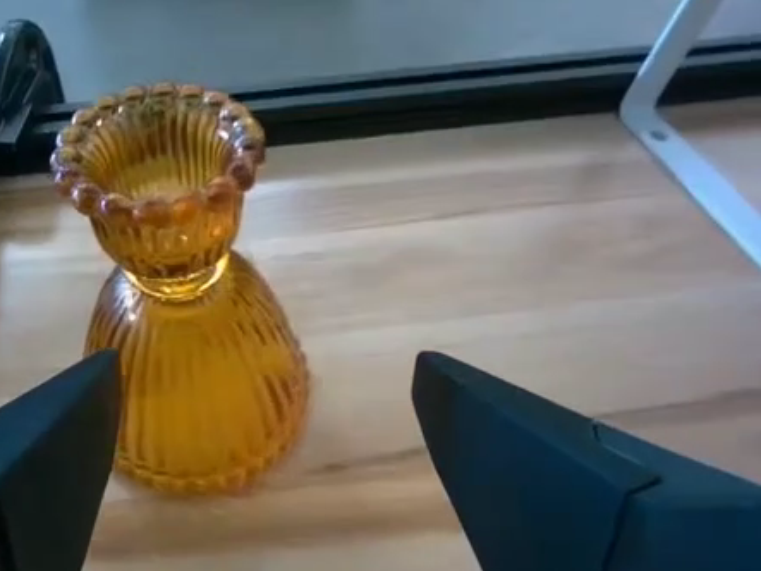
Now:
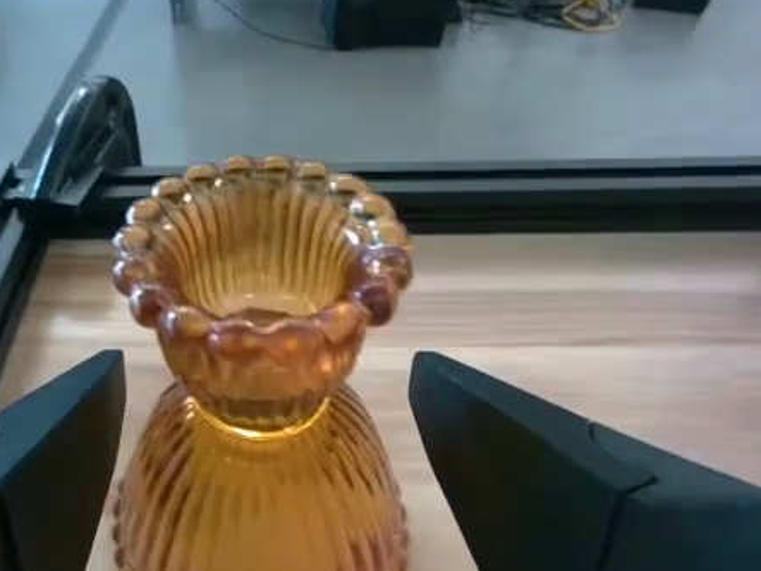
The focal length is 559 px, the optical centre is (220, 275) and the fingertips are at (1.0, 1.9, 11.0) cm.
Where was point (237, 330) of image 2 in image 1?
[151, 203]
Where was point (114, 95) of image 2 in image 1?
[32, 38]
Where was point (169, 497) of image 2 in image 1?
[120, 361]
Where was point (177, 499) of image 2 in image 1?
[127, 359]
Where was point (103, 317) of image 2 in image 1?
[50, 239]
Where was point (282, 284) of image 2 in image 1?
[181, 180]
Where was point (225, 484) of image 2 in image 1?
[161, 337]
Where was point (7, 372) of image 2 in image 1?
out of view
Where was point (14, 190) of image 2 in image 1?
out of view
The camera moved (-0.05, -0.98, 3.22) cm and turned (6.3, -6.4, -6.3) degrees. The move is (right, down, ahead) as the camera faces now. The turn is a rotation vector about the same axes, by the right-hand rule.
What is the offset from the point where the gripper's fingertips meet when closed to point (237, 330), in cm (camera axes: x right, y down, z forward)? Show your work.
Same point in image 1: (151, 203)
Lens distortion: small
With the camera's turn undone = (151, 203) rotated by (-6.3, 6.4, 6.3) degrees = (219, 261)
Parallax in y = 261 - 330 = -69 px
Pixels from centre = 261 - 275 = -14 px
Depth = (focal length × move down - pixels from centre × move ahead) / parallax = (559 × (-0.98) - (-14) × 3.22) / (-69) = (-547.82 - (-45.08)) / (-69) = -502.74 / (-69) = 7.3 cm
Right of the camera = (x - centre x) × depth / focal length = (237 - 220) × 7.3 / 559 = 0.2 cm
Down from the camera = (y - centre y) × depth / focal length = (330 - 275) × 7.3 / 559 = 0.7 cm
Offset = (right, down, depth) - fingertips = (0.2, 0.7, 7.3) - (1.0, 1.9, 11.0) = (-0.8, -1.2, -3.7) cm
Would closing now pinch that exact spot? no
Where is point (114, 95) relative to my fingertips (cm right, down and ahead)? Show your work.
Same point in image 1: (32, 38)
Lens distortion: small, but the parallax is too slight for a reliable depth
Estimated depth ≈ 23.0 cm
Right of the camera = (x - centre x) × depth / focal length = (114 - 220) × 23.0 / 559 = -4.4 cm
Down from the camera = (y - centre y) × depth / focal length = (95 - 275) × 23.0 / 559 = -7.4 cm
Offset = (right, down, depth) - fingertips = (-4.4, -7.4, 23.0) - (1.0, 1.9, 11.0) = (-5.4, -9.3, 12.0) cm
Would closing now pinch that exact spot? no
